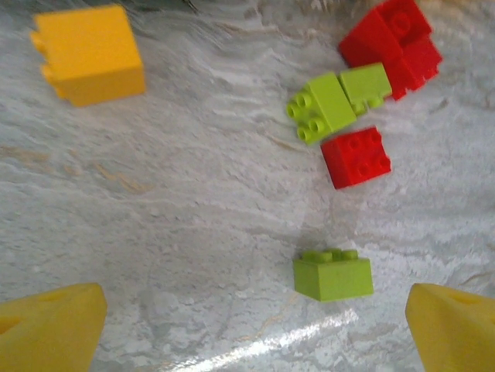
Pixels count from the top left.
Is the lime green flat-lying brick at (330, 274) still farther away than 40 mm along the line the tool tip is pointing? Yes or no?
Yes.
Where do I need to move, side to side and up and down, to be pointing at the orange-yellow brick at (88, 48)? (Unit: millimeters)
77 mm to the left; 69 mm up.
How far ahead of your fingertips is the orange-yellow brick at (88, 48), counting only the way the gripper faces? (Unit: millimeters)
81 mm.
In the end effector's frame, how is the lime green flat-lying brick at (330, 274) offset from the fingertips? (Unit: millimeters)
39 mm to the right; 36 mm down; 53 mm forward.
